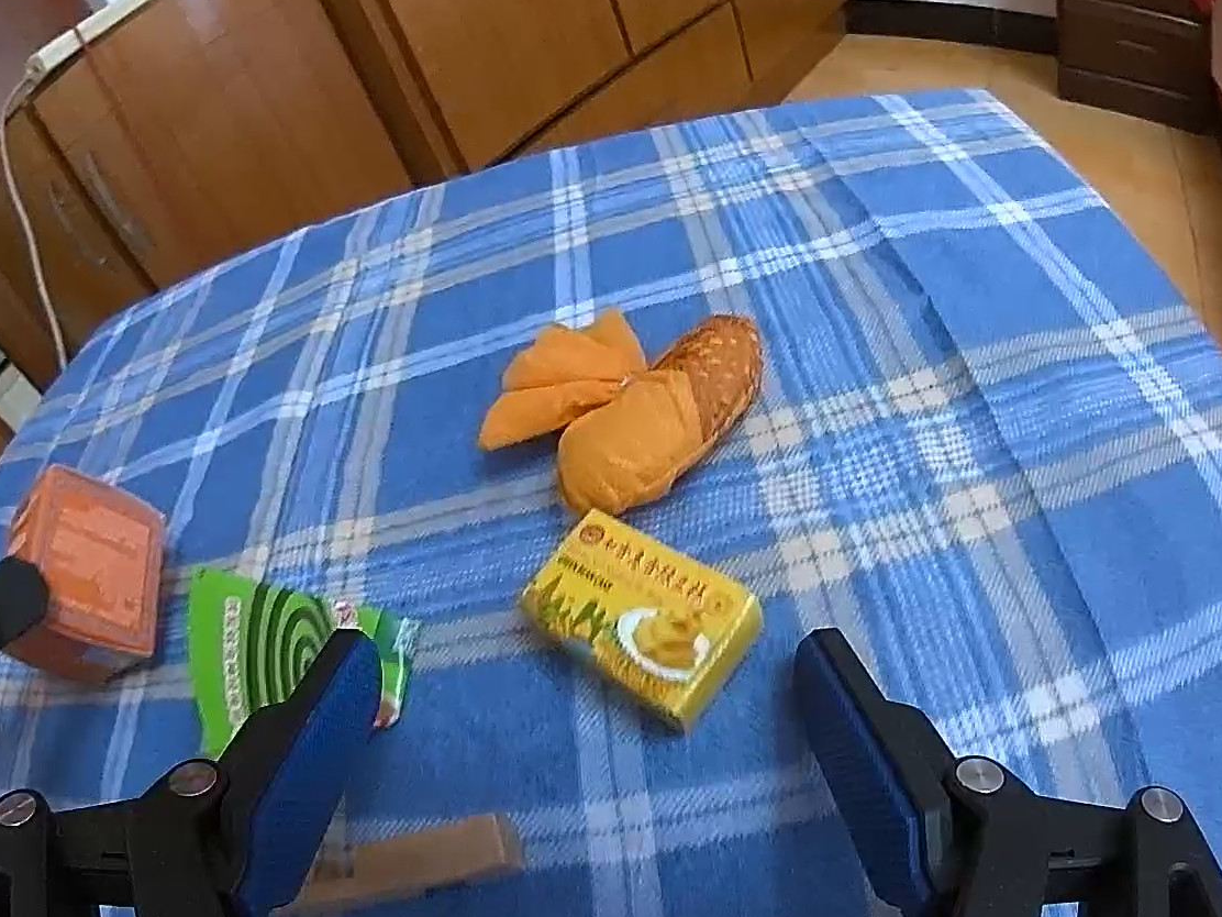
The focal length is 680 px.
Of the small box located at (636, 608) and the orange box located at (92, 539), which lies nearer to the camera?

The small box, I think.

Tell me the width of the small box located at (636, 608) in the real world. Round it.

Something like 3 centimetres.

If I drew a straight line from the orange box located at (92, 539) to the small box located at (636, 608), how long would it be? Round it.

My estimate is 15 centimetres.

